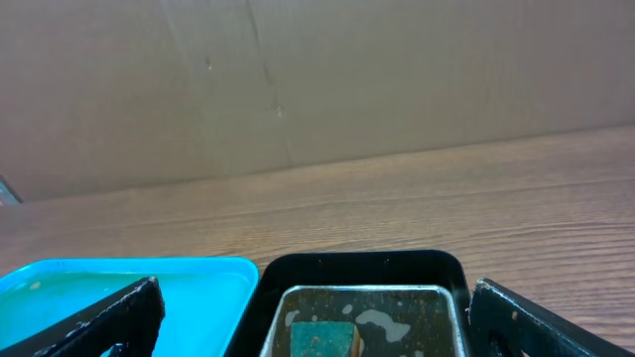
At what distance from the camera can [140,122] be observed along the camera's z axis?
65.7cm

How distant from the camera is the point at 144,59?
590 mm

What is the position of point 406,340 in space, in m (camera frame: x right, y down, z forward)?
(0.077, 0.138, 0.270)

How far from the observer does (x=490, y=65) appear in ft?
1.71

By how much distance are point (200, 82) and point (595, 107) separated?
2.246 ft

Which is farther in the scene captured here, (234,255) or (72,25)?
(72,25)

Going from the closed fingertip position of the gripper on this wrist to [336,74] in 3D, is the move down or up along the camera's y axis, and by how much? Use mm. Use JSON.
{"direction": "up", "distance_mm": 213}

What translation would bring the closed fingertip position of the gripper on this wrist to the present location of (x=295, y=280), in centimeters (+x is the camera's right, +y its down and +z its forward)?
(-2.1, 7.5, 25.0)

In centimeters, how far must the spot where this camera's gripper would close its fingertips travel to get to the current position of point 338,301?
24.4

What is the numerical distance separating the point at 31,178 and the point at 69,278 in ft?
1.64

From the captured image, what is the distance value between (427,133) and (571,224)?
28.0 centimetres

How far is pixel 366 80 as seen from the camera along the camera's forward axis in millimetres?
558

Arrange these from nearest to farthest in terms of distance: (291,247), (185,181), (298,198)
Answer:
(291,247), (298,198), (185,181)

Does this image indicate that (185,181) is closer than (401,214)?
No

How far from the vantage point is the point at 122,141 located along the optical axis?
26.97 inches

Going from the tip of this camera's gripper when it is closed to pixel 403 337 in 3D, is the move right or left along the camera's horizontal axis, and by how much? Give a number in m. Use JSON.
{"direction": "right", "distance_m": 0.076}

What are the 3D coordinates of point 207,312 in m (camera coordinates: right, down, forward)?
(-0.114, 0.146, 0.343)

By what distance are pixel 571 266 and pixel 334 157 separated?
0.41m

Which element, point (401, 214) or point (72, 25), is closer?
point (401, 214)

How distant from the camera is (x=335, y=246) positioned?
0.41 metres

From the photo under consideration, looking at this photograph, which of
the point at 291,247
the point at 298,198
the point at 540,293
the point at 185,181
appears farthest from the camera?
the point at 185,181

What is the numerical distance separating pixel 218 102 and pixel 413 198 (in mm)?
396

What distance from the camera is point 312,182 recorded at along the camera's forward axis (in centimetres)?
58.1

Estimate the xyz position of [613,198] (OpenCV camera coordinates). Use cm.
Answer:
(35.5, 2.6, 37.9)

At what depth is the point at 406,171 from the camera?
55.1cm

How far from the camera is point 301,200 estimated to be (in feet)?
1.74

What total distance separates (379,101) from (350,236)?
27.0 centimetres
